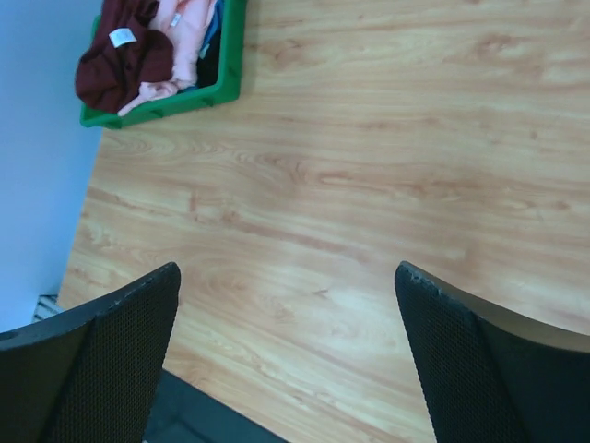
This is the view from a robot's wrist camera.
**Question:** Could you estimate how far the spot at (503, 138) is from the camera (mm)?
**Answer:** ~407 mm

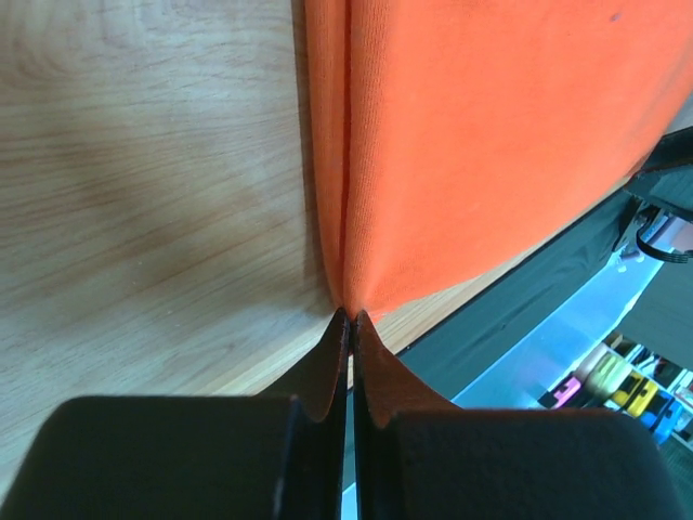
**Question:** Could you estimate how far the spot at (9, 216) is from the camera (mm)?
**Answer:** ~72 mm

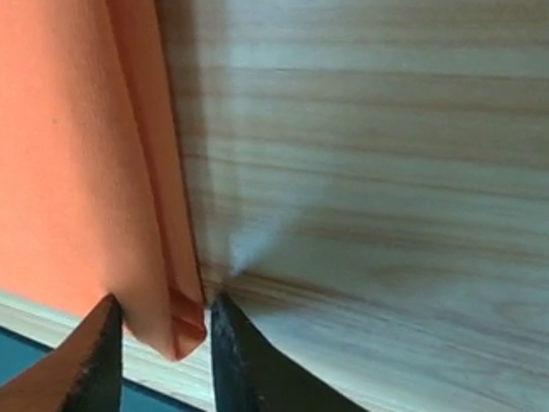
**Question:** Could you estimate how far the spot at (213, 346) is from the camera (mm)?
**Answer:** ~142 mm

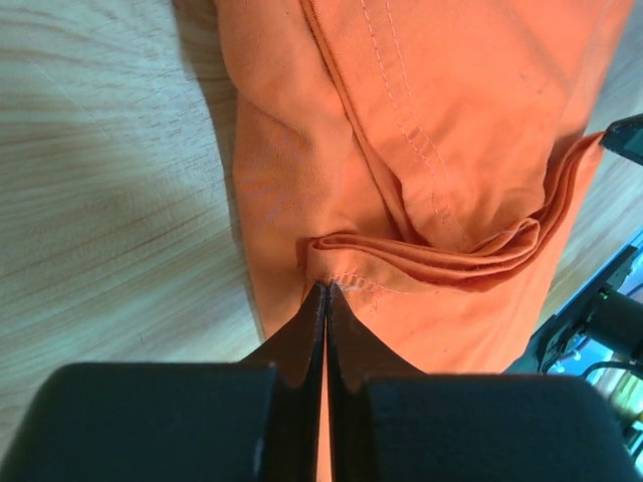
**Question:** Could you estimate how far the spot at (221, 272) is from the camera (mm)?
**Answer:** ~128 mm

